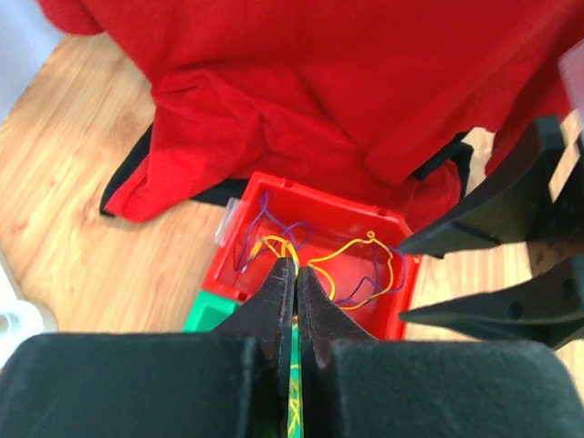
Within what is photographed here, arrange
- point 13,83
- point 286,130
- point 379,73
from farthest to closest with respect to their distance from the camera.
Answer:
point 13,83
point 286,130
point 379,73

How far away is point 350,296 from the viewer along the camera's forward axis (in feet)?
1.292

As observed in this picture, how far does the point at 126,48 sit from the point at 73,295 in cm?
25.1

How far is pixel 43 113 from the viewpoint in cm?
47.4

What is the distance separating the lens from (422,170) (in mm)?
405

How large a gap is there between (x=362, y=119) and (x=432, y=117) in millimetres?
114

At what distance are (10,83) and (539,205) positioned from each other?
1.815 ft

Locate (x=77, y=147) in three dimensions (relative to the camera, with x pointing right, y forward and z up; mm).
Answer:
(-249, 457, 83)

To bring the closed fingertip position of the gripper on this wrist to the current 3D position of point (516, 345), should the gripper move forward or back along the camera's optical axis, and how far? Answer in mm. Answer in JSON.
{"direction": "back", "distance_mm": 114}

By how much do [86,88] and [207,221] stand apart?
0.243 meters

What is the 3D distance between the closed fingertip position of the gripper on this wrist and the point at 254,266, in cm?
26.0

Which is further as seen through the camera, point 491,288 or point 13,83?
point 13,83

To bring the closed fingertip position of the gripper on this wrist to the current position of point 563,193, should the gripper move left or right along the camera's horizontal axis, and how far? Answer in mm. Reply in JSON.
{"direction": "right", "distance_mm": 124}

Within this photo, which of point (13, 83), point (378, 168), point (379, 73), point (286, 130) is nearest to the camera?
point (379, 73)

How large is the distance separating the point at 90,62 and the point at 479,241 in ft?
1.685

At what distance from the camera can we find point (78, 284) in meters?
0.391

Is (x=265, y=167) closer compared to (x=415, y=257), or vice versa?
(x=415, y=257)

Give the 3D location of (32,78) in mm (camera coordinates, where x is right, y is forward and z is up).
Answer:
(-325, 494, 176)

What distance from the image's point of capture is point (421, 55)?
0.310 m

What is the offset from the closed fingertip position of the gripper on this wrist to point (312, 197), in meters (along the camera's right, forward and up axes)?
(0.017, 0.209, 0.039)

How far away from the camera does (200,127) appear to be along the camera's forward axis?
43.7 centimetres

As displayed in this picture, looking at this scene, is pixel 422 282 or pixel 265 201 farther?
pixel 422 282

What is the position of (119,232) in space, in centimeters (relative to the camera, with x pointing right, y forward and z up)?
(-18.2, 41.6, -1.4)

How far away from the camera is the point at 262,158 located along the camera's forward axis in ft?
1.469

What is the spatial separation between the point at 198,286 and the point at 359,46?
0.274 m

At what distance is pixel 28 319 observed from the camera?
346 mm

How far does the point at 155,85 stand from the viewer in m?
0.454
